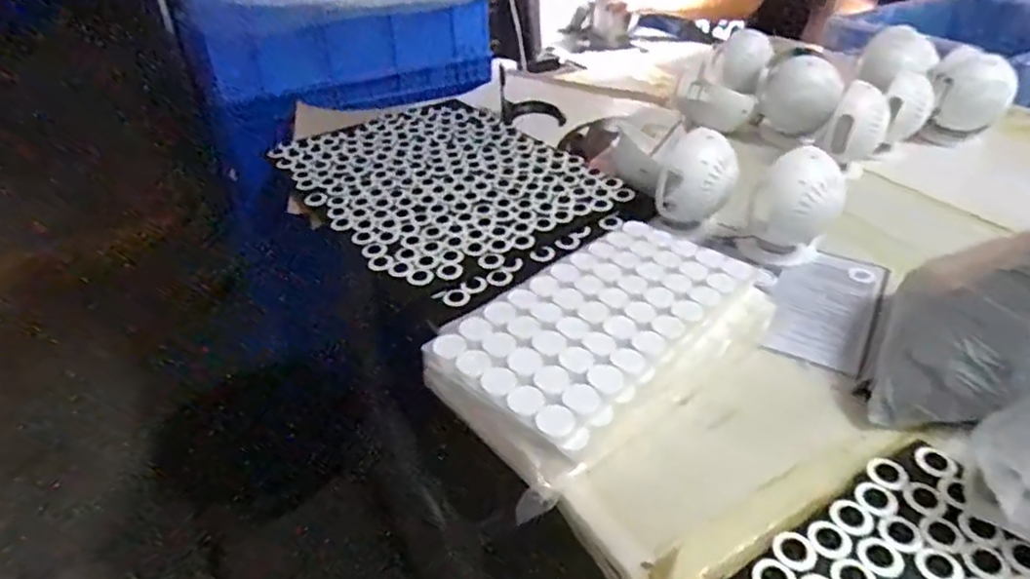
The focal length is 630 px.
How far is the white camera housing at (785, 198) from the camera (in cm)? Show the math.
Opposite edges: (826, 152), (758, 263)
Physical size ≈ 15.2 cm
Size in pixels = √((826 − 758)² + (263 − 152)²) = 130 px
Distance from the camera = focal length × physical size ÷ size in pixels = 630 × 15.2 ÷ 130 = 73.7 cm
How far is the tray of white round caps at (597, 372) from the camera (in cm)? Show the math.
Opposite edges: (485, 443), (752, 265)
Physical size ≈ 30.3 cm
Size in pixels = √((752 − 485)² + (443 − 265)²) = 321 px
Distance from the camera = focal length × physical size ÷ size in pixels = 630 × 30.3 ÷ 321 = 59.5 cm
